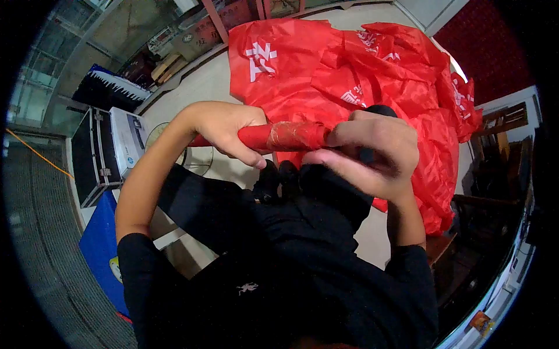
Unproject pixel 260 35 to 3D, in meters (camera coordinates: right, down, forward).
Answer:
(-0.093, -0.860, 0.928)

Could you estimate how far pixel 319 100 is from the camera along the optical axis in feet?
2.877

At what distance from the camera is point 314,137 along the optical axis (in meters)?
0.135

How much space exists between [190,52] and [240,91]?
0.460 meters

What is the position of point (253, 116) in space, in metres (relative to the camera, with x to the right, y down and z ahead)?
(-0.026, -0.062, 0.208)

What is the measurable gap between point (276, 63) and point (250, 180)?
0.745 metres

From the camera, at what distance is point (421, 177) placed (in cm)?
70.2

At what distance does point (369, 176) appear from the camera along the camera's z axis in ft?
0.460

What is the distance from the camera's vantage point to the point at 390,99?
69.3 cm

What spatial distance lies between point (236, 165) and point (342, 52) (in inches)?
34.72

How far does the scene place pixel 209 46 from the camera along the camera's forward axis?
939 mm

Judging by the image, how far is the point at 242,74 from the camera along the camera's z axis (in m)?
1.039

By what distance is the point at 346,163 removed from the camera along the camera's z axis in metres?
0.139

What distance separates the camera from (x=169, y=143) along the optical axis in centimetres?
20.5

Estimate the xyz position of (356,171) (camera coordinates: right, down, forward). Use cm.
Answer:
(6.9, 0.3, 14.0)
